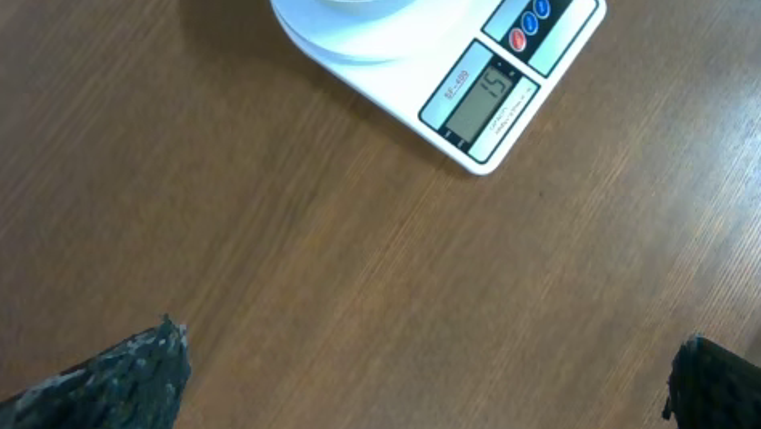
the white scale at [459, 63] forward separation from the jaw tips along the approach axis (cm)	27.6
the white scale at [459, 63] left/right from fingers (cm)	1.5 right
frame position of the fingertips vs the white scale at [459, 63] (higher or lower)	lower
